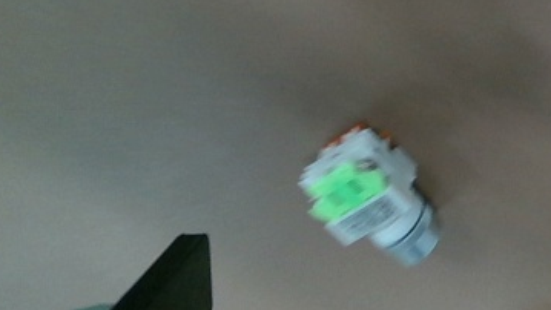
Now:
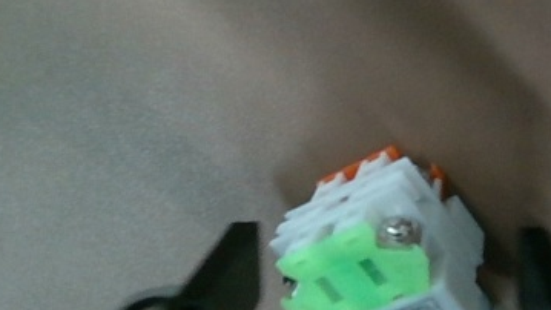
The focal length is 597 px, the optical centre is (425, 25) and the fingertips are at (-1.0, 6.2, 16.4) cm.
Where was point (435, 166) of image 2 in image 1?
[385, 131]
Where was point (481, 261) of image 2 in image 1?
[414, 177]
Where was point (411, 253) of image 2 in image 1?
[372, 174]
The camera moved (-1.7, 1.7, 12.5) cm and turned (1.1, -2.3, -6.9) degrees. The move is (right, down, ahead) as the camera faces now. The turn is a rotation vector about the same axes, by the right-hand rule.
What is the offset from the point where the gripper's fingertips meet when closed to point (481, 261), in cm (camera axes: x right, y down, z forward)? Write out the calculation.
Same point in image 1: (414, 177)
Lens distortion: small
Without the rotation = (414, 177) rotated by (-1.1, 2.3, 6.9) degrees = (419, 188)
Disparity in y = 188 - 261 = -73 px
Pixels from centre = 188 - 25 = 163 px
Depth = (focal length * move down - pixels from centre * move ahead) / disparity = (597 * 1.7 - 163 * 12.5) / (-73) = (1014.9 - 2037.5) / (-73) = -1022.6 / (-73) = 14.0 cm
Right of the camera = (x - centre x) * depth / focal length = (481 - 425) * 14.0 / 597 = 1.3 cm
Down from the camera = (y - centre y) * depth / focal length = (261 - 25) * 14.0 / 597 = 5.5 cm
From the fingertips = (right, down, depth) - fingertips = (1.3, 5.5, 14.0) - (-1.0, 6.2, 16.4) = (2.3, -0.7, -2.4) cm
Between the fingers? maybe
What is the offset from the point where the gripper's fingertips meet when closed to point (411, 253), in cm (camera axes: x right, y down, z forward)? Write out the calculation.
Same point in image 1: (372, 174)
Lens distortion: small
Without the rotation = (372, 174) rotated by (-1.1, 2.3, 6.9) degrees = (378, 180)
Disparity in y = 180 - 253 = -73 px
Pixels from centre = 180 - 25 = 155 px
Depth = (focal length * move down - pixels from centre * move ahead) / disparity = (597 * 1.7 - 155 * 12.5) / (-73) = (1014.9 - 1937.5) / (-73) = -922.6 / (-73) = 12.6 cm
Right of the camera = (x - centre x) * depth / focal length = (411 - 425) * 12.6 / 597 = -0.3 cm
Down from the camera = (y - centre y) * depth / focal length = (253 - 25) * 12.6 / 597 = 4.8 cm
From the fingertips = (right, down, depth) - fingertips = (-0.3, 4.8, 12.6) - (-1.0, 6.2, 16.4) = (0.7, -1.4, -3.8) cm
Between the fingers? maybe
